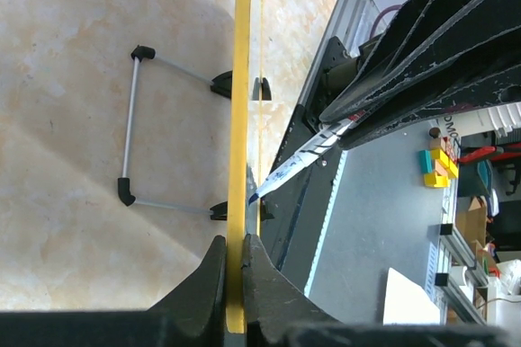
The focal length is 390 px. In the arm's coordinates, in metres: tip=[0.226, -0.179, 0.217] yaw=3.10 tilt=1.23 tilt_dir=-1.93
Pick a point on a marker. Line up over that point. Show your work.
Marker: at (324, 139)
Spot straight below the gripper: (60, 266)
Gap right in the picture ≈ 0.059 m
Gap up in the picture ≈ 0.058 m
Picture right, in the arm's axes = (cos(yaw), sin(yaw)) = (cos(3.10), sin(3.10)) = (-0.999, 0.042)
Picture up, in the arm's axes = (-sin(yaw), cos(yaw)) = (-0.042, -0.999)
Move = gap right × picture right + gap up × picture up = 0.059 × (-0.999, 0.042) + 0.058 × (-0.042, -0.999) = (-0.061, -0.055) m
Goal = tip + move = (0.226, -0.179) + (-0.061, -0.055) = (0.165, -0.234) m
Length of the move = √((-0.061)² + (-0.055)²) = 0.082 m
Already lined up (within 0.02 m)? 0.082 ≥ 0.02, so no
